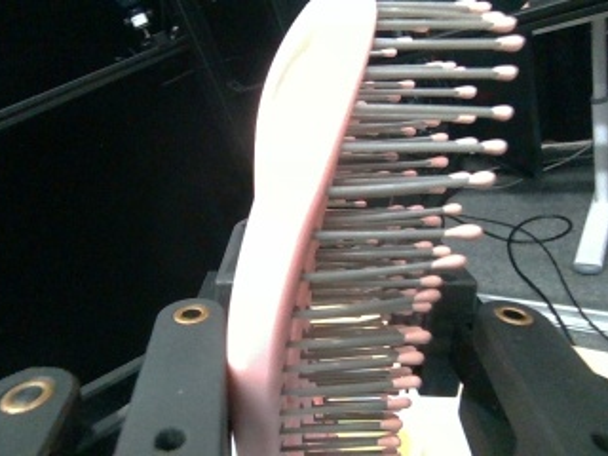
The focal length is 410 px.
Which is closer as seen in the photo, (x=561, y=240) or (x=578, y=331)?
(x=578, y=331)

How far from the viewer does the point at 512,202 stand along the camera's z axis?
164.7cm

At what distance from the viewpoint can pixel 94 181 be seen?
108.3 cm

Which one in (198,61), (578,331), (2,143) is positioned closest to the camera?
(2,143)

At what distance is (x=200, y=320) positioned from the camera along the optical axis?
0.072 metres

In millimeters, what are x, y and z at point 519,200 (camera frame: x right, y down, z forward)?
(837, -107, 1639)

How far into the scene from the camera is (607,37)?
1163mm

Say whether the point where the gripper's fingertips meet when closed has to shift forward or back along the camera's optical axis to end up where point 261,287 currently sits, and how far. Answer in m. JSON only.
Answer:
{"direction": "back", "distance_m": 0.050}

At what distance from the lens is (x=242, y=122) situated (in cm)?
139.7

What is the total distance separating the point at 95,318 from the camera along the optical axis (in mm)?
1099

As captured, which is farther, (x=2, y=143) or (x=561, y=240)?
(x=561, y=240)

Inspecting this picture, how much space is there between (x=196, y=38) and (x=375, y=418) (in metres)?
1.346

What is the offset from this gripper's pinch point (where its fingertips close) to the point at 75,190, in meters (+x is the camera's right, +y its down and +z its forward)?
(-0.600, -0.105, 0.931)

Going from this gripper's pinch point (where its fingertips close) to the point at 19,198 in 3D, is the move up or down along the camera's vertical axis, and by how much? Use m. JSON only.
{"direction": "up", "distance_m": 0.078}

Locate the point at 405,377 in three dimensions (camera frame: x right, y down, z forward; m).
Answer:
(0.019, 0.028, 0.078)

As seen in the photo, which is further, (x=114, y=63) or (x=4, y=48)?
(x=114, y=63)

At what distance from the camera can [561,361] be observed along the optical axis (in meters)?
0.063

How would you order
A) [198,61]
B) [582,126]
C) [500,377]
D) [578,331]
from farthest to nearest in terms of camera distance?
[582,126], [198,61], [578,331], [500,377]

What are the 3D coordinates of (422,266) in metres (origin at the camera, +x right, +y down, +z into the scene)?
(0.021, 0.007, 0.076)

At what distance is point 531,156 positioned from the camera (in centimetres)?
151.1

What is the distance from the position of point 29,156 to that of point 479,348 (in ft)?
3.713

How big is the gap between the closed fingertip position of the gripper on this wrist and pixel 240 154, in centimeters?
135.7

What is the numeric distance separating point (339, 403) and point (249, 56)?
4.864ft

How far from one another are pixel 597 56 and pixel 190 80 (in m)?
1.193

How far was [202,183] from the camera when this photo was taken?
1381mm

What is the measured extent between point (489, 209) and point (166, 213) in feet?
3.998

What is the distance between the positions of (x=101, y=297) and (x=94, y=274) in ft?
0.228
